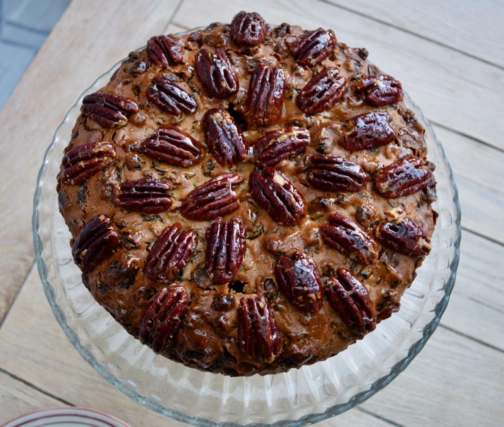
Query: Could you estimate how far the round cake at (248, 196) is from the camera?
Result: approximately 373 millimetres
Query: So how far is the glass cake stand at (244, 392) from the round cake at (248, 196)?
Result: approximately 132 millimetres
Query: Please tell me the depth of the glass cake stand as seen from the camera.
Result: approximately 419 millimetres
Query: Can you tell if the point at (342, 114) is closer to the camera than the point at (419, 43)?
Result: yes
